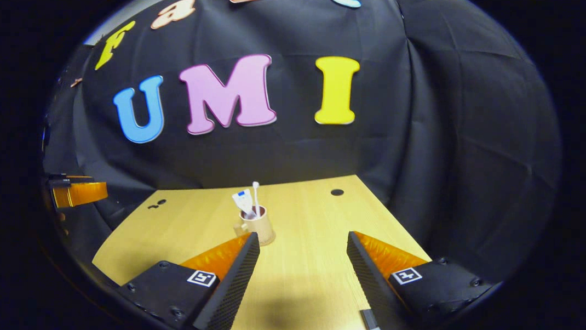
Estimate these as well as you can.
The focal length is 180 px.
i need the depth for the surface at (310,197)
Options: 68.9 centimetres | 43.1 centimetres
68.9 centimetres
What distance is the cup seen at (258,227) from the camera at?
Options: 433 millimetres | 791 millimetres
433 millimetres
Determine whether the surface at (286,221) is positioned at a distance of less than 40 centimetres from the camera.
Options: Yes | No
No
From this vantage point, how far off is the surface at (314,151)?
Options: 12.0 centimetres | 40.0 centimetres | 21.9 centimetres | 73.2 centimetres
73.2 centimetres
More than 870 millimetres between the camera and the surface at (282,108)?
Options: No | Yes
No
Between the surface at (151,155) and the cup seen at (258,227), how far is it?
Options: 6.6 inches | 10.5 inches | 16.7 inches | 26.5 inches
26.5 inches
